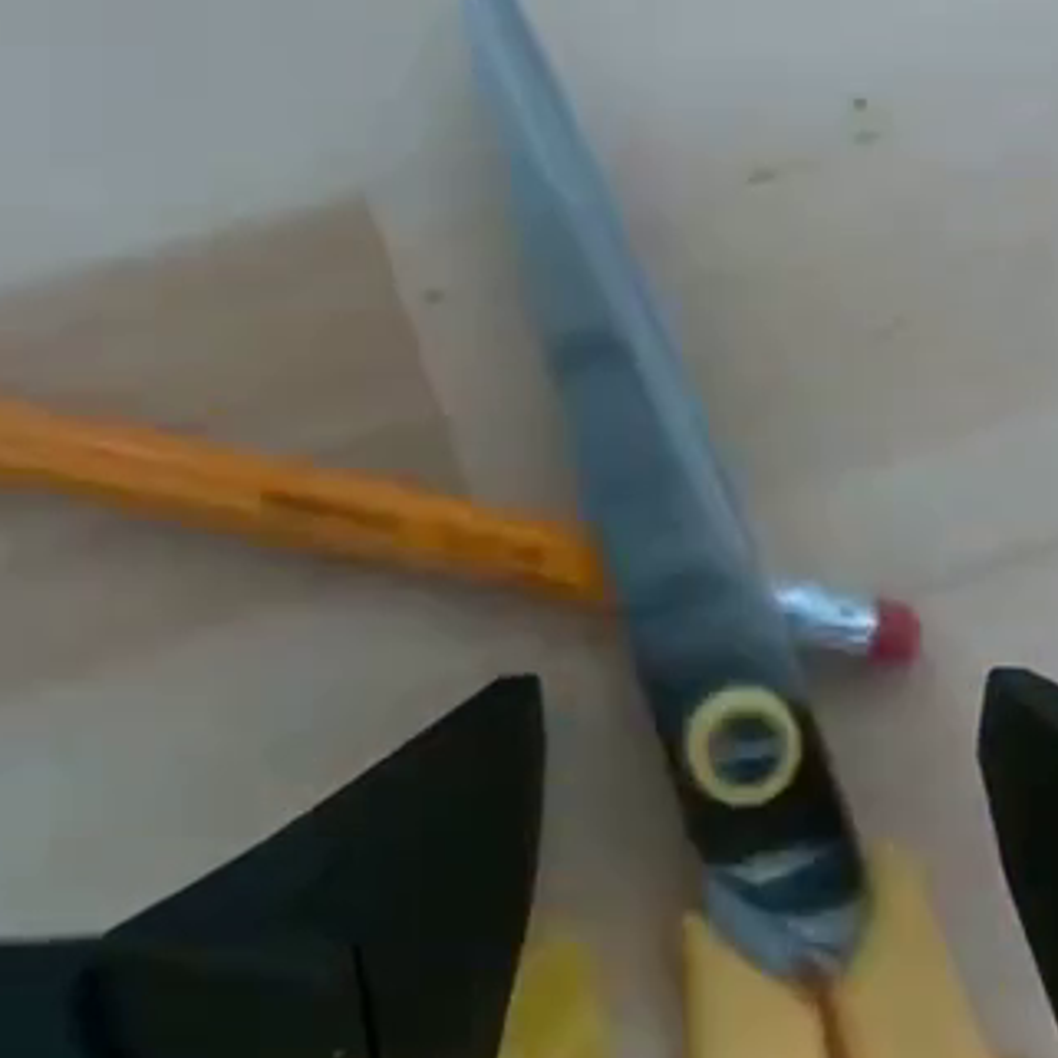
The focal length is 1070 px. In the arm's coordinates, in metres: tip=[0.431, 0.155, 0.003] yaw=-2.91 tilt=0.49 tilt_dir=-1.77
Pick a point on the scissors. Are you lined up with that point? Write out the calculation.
Scissors: pixel (683, 650)
Spot straight below the gripper: (732, 719)
Offset right in the image ≈ -0.007 m
Offset up in the image ≈ 0.007 m
Image right, in the arm's axes = (cos(yaw), sin(yaw)) = (cos(-2.91), sin(-2.91)) = (-0.973, -0.230)
Image up, in the arm's axes = (-sin(yaw), cos(yaw)) = (0.230, -0.973)
Move = offset right · image right + offset up · image up = -0.007 · (-0.973, -0.230) + 0.007 · (0.230, -0.973) = (0.008, -0.005) m
New position = tip + move = (0.431, 0.155) + (0.008, -0.005) = (0.439, 0.150) m
Distance to move = √(0.008² + (-0.005)²) = 0.009 m
Lined up (within 0.02 m)? 0.009 < 0.02, so yes
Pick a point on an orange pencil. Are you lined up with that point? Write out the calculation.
Orange pencil: pixel (70, 453)
Spot straight below the gripper: (732, 719)
Offset right in the image ≈ -0.063 m
Offset up in the image ≈ 0.025 m
Image right, in the arm's axes = (cos(yaw), sin(yaw)) = (cos(-2.91), sin(-2.91)) = (-0.973, -0.230)
Image up, in the arm's axes = (-sin(yaw), cos(yaw)) = (0.230, -0.973)
Move = offset right · image right + offset up · image up = -0.063 · (-0.973, -0.230) + 0.025 · (0.230, -0.973) = (0.067, -0.010) m
New position = tip + move = (0.431, 0.155) + (0.067, -0.010) = (0.498, 0.145) m
Distance to move = √(0.067² + (-0.010)²) = 0.068 m
Lined up (within 0.02 m)? 0.068 ≥ 0.02, so no
